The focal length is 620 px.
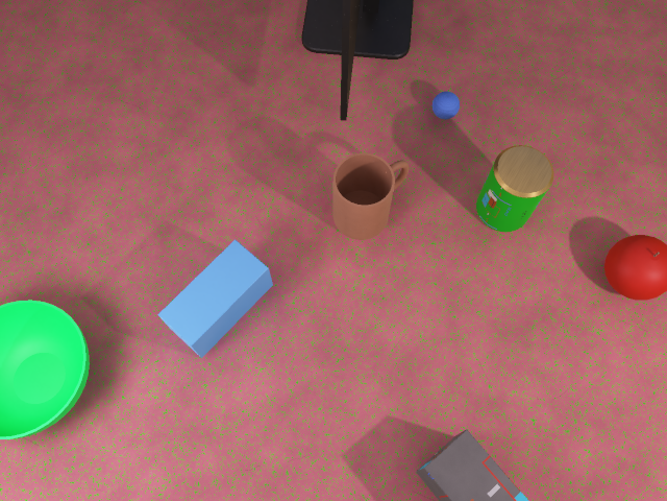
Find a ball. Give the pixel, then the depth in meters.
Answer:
[445, 104], 0.890 meters

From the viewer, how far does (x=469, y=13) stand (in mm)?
1002

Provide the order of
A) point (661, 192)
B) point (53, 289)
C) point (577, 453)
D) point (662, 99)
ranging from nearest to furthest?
point (577, 453), point (53, 289), point (661, 192), point (662, 99)

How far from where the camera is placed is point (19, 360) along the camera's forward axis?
0.778 m

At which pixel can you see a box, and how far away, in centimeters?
(217,297), 74.8 centimeters

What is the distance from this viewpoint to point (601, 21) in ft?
3.266

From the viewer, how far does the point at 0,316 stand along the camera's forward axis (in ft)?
2.464

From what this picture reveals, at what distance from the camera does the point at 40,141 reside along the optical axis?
907 millimetres

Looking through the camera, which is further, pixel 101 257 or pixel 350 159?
pixel 101 257

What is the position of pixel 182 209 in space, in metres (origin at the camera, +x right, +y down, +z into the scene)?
(-0.210, -0.057, 0.865)

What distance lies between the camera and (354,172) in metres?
0.823

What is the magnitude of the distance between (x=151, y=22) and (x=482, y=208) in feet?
1.969

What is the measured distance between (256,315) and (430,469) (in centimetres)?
28.9

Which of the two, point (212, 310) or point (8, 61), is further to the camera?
point (8, 61)

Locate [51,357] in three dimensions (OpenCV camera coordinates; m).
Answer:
(-0.354, 0.134, 0.780)

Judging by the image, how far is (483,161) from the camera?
89.6cm

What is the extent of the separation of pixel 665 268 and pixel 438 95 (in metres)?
0.381

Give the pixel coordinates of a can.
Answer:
(514, 188)

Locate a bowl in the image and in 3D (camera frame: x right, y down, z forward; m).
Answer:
[39,366], at (-0.368, 0.145, 0.776)

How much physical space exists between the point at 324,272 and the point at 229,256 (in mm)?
133

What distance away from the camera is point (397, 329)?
799mm
